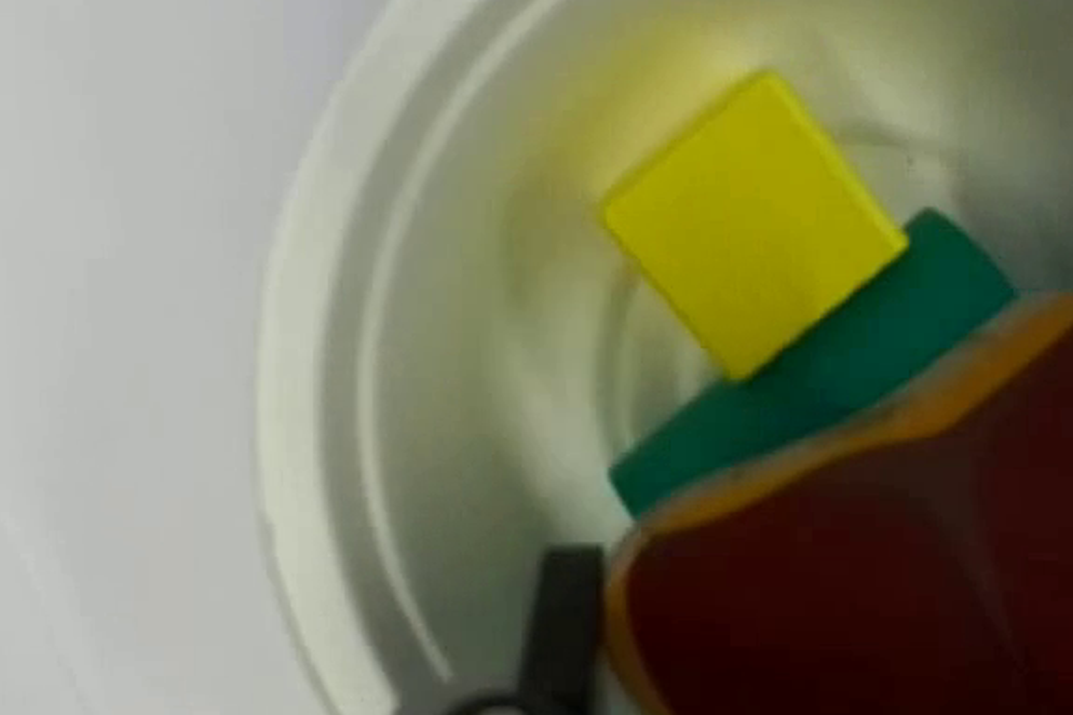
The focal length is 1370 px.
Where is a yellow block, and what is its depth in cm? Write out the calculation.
Pixel: (749, 222)
Edge pixels: (680, 135), (824, 313)
Size in pixels = √((824 - 680)² + (313 - 135)²) = 229 px
Physical size ≈ 3.1 cm
Distance from the camera = focal length × physical size / size in pixels = 1370 × 3.1 / 229 = 18.5 cm
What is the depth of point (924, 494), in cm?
15.4
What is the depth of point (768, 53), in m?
0.190
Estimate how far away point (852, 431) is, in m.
0.158
